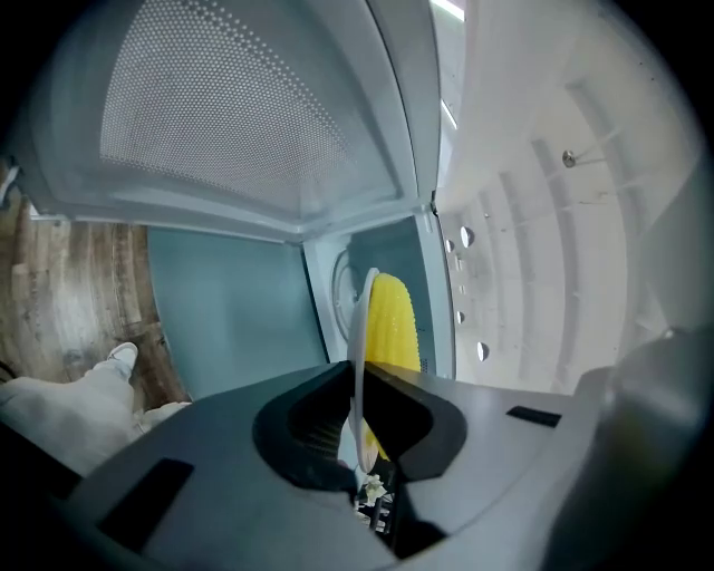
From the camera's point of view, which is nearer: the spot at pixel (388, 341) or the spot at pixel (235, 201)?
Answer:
spot at pixel (388, 341)
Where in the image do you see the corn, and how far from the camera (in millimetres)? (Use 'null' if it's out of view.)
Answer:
(394, 325), 113 mm
